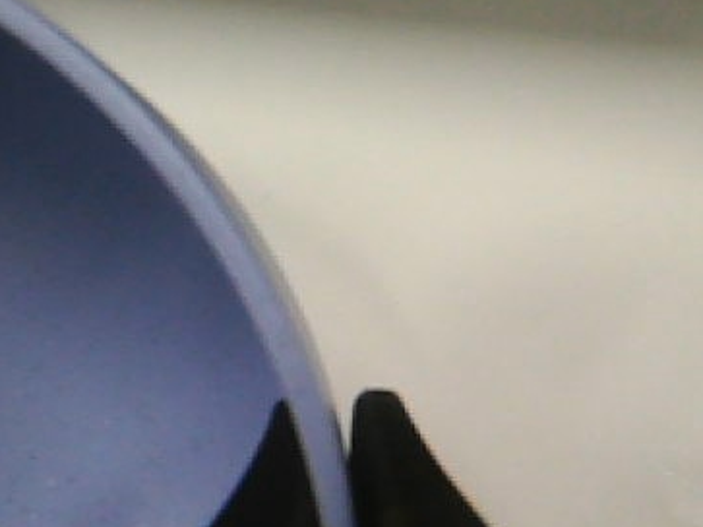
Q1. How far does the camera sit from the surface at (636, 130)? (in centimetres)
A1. The camera is 31.7 centimetres from the surface at (636, 130).

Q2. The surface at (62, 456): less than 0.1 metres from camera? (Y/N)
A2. N

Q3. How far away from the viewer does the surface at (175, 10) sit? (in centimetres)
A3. 35.2 centimetres, roughly.

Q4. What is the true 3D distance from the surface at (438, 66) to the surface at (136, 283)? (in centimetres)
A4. I'd say 20.8 centimetres.

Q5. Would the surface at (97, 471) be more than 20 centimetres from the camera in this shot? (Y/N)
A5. N

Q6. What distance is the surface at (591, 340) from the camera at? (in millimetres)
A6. Its depth is about 346 millimetres.

